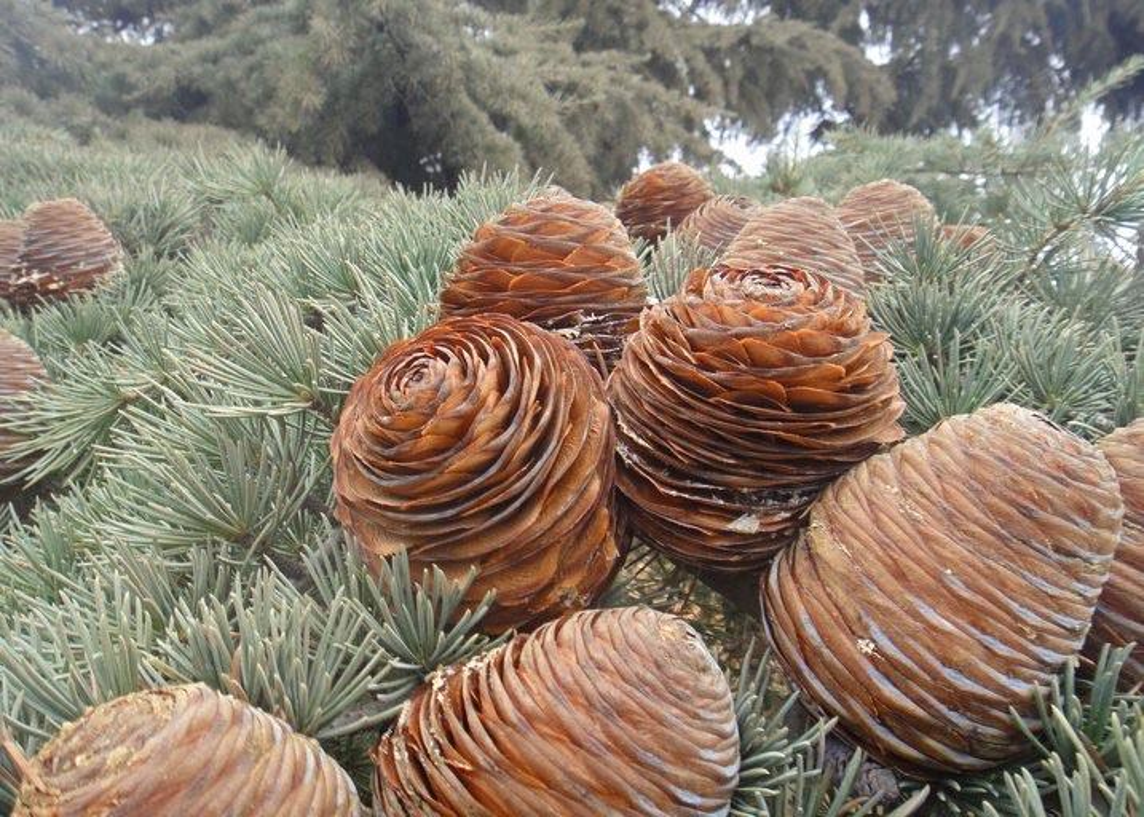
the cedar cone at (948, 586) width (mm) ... 64
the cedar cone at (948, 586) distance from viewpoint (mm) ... 246
